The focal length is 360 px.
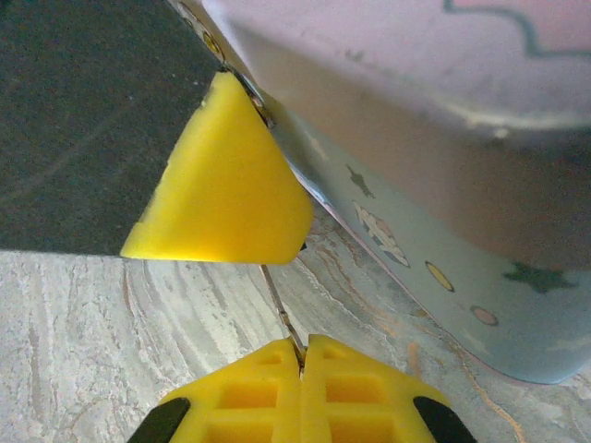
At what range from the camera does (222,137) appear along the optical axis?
0.197 feet

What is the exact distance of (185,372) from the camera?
0.475ft

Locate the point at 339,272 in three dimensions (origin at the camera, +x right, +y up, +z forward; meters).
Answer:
(0.016, -0.020, 0.140)

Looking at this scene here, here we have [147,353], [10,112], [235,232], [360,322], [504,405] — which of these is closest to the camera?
[10,112]

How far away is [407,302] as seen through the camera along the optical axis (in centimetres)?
12.8

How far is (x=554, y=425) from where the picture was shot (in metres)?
0.102

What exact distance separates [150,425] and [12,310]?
7.28 inches

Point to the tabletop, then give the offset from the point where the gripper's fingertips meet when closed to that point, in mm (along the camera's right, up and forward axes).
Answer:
(91,351), offset (-95, -24, 70)

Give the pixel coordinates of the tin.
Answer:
[416, 185]

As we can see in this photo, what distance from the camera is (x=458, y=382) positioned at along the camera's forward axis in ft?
0.372

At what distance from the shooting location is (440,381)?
0.115 metres

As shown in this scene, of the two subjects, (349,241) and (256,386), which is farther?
(349,241)

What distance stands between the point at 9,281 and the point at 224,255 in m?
0.200

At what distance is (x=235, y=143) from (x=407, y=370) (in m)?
0.098

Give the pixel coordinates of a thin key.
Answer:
(280, 309)

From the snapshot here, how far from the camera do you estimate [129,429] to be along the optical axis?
0.143 m

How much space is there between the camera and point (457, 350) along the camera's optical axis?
117 millimetres

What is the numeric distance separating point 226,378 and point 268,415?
0.60 inches

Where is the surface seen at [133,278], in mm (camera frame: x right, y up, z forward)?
(-79, -27, 172)

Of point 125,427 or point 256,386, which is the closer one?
point 256,386
